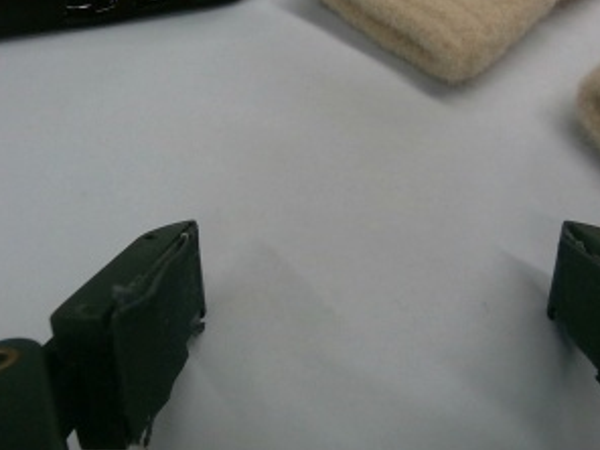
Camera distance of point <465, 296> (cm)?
10.5 centimeters
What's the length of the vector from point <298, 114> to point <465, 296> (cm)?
7.2 centimeters
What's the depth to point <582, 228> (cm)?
8.2 centimeters
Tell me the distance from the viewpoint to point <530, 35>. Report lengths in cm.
14.4 centimeters
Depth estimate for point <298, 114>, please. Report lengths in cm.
13.4 centimeters
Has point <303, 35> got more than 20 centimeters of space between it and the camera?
no
